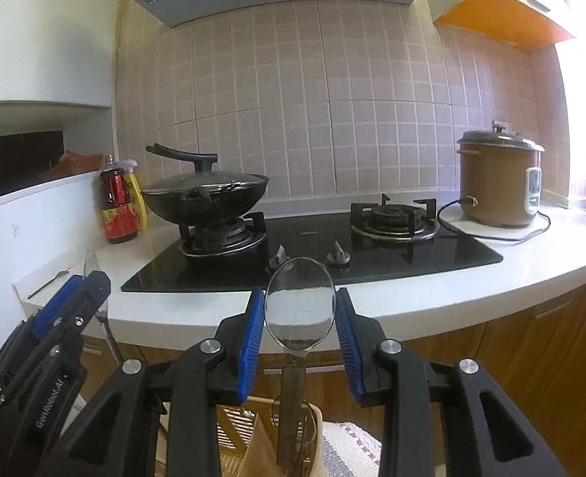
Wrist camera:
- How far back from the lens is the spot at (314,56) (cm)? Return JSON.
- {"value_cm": 71.1}
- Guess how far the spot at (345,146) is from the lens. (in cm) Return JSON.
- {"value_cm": 80.7}
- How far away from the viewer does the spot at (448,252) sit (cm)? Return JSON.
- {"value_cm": 43.9}
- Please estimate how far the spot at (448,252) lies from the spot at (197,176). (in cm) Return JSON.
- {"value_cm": 53.4}
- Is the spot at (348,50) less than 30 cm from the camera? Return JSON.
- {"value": false}
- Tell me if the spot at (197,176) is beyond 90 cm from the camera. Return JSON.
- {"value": false}
